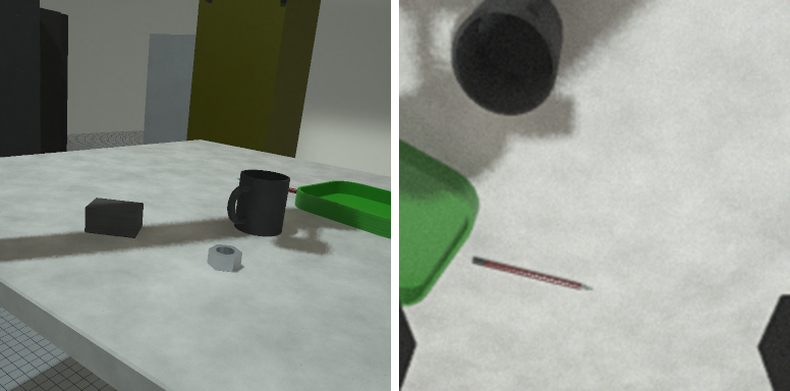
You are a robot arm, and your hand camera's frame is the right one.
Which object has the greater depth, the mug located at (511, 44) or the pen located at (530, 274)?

pen

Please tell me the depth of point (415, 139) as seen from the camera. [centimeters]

39.4

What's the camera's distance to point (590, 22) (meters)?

0.341

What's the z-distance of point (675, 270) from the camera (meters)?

0.487

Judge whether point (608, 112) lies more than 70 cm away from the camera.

No

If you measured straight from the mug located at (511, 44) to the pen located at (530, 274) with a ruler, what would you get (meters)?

0.246

